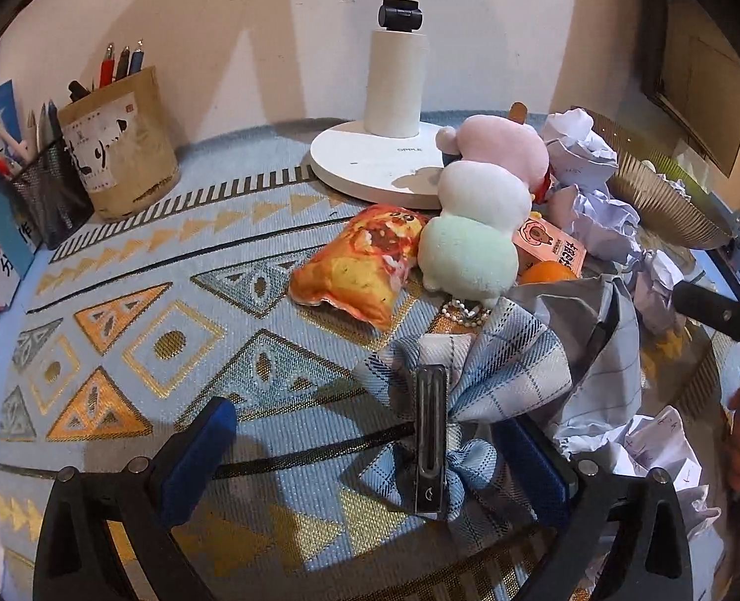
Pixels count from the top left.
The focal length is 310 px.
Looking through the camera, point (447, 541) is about 8.0 centimetres away.
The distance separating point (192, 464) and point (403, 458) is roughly 6.8 centimetres.
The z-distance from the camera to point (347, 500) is 9.0 centimetres.
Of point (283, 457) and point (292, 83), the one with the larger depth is point (292, 83).
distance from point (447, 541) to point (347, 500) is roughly 3.9 centimetres
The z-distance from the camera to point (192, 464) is 6.7 centimetres.
